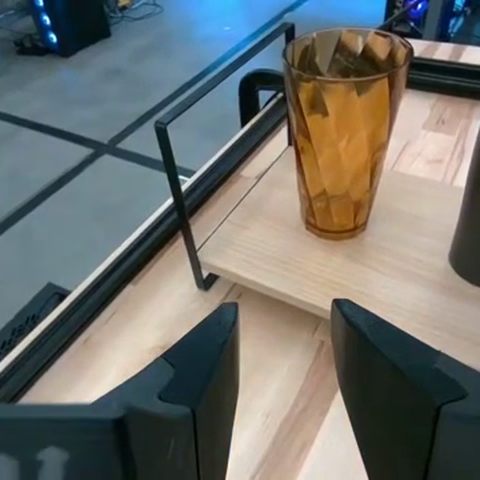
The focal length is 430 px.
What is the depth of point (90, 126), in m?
2.344
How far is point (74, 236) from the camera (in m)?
1.723
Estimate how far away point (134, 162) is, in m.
2.068
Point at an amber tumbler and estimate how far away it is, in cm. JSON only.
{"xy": [346, 135], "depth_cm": 30.1}
